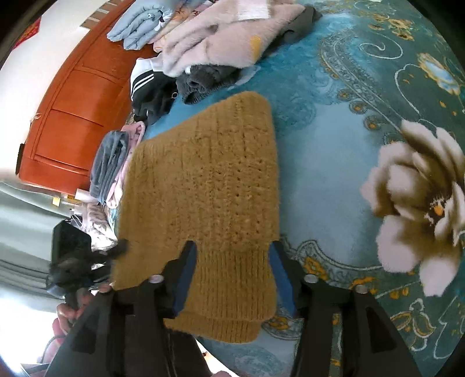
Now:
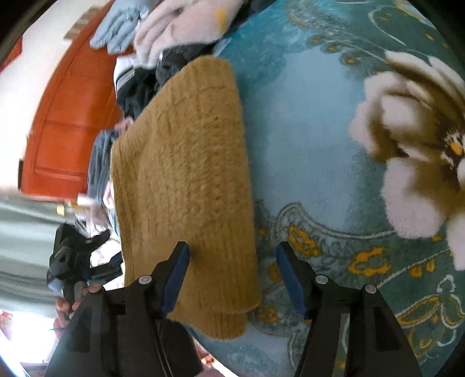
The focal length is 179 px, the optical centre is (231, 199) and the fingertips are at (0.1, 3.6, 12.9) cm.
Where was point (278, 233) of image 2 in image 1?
[296, 261]
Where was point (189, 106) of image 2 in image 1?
[234, 140]
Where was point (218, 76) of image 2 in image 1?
[263, 118]
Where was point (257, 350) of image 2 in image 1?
[266, 353]
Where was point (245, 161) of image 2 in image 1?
[277, 201]
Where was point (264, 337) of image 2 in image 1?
[275, 341]
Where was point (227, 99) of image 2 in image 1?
[269, 144]
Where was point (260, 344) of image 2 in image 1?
[270, 347]
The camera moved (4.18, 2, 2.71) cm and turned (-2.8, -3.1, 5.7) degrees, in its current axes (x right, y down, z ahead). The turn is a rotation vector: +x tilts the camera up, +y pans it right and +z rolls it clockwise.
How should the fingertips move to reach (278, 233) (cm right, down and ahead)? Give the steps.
Same point in image 1: (296, 261)
Lens distortion: too large to triangulate
Estimated depth: about 13.1 cm
Right of the camera = (x - centre x) * depth / focal length = (278 - 231) * 13.1 / 179 = 3.4 cm
Down from the camera = (y - centre y) * depth / focal length = (233 - 199) * 13.1 / 179 = 2.5 cm
From the fingertips = (right, down, depth) - fingertips = (3.4, 2.5, 13.1) - (0.1, 3.6, 12.9) = (3.3, -1.1, 0.2) cm
Is that point where the fingertips would close? maybe
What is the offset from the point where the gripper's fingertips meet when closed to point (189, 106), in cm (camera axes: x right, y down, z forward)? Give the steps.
Same point in image 1: (234, 140)
Lens distortion: too large to triangulate
Estimated depth: about 14.3 cm
Right of the camera: about -3.8 cm
Down from the camera: about -8.5 cm
From the fingertips = (right, down, depth) - fingertips = (-3.8, -8.5, 14.3) - (0.1, 3.6, 12.9) = (-3.9, -12.1, 1.4) cm
Is that point where the fingertips would close? no
